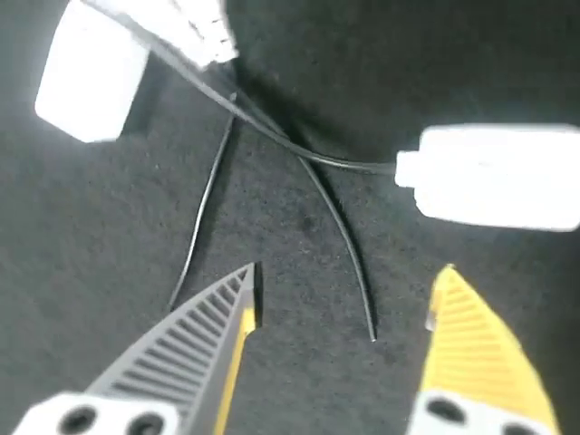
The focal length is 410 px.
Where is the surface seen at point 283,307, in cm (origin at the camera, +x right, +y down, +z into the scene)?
(0.1, 4.2, 18.1)

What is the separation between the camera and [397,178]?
0.14 metres

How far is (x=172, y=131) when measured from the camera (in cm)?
17.6

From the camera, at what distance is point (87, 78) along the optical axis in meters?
0.16

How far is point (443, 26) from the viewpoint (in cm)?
14.1

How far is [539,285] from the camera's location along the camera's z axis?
0.15 metres

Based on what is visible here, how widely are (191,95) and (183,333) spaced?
0.11 m

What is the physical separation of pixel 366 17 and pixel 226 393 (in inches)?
5.10

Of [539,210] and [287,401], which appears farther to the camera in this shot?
[287,401]

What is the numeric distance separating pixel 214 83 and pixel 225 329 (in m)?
0.10

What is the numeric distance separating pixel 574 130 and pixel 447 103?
42 mm

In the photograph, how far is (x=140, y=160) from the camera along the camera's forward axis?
18.3 cm

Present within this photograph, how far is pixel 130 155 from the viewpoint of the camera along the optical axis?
18.4cm

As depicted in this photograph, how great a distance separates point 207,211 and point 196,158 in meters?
0.02

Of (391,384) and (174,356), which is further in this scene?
(391,384)

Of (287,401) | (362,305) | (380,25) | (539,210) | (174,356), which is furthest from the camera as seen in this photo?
(287,401)

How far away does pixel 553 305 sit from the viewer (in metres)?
0.15

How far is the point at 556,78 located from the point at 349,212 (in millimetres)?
82

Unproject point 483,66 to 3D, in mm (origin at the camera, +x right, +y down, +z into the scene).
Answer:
(69, -50, 141)

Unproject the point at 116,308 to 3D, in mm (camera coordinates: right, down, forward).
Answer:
(-82, 47, 206)

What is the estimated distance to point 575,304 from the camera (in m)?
0.15

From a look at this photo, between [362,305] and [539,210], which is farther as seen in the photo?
[362,305]

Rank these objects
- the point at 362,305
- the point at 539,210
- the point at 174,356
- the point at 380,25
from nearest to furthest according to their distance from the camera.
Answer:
the point at 174,356, the point at 539,210, the point at 380,25, the point at 362,305
